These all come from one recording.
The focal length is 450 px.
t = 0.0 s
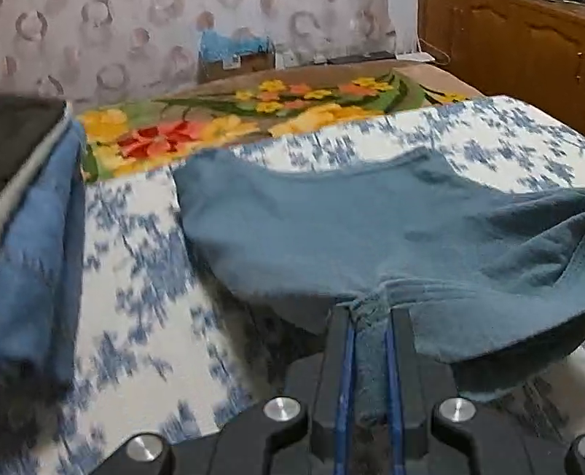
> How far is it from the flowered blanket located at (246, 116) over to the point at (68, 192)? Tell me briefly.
95.6 centimetres
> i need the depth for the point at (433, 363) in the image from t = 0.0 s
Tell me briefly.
Somewhere near 9.2 centimetres.
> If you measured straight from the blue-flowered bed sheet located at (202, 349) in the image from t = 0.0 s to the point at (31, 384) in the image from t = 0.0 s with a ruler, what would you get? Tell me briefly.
Somewhere around 11.4 centimetres.
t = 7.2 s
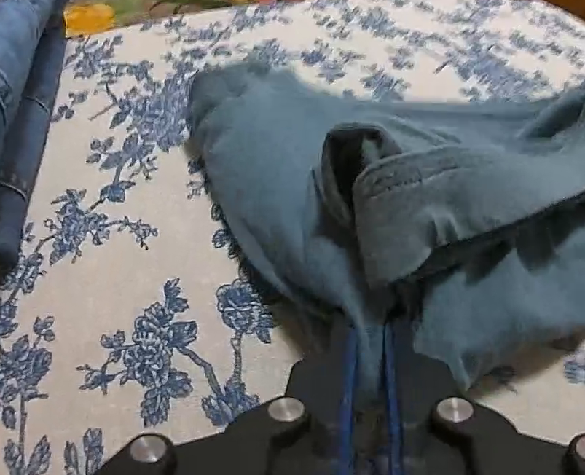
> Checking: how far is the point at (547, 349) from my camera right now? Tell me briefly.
It's roughly 14.5 centimetres from the lens.
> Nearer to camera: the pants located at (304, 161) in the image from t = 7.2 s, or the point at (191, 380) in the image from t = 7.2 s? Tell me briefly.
The point at (191, 380) in the image from t = 7.2 s, by the look of it.
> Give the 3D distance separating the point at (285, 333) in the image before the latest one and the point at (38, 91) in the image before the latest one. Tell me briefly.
That's roughly 210.0 centimetres.
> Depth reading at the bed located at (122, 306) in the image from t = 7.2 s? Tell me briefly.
I'd say 16.2 centimetres.
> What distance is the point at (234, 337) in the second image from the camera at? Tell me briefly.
Roughly 15.5 centimetres from the viewpoint.
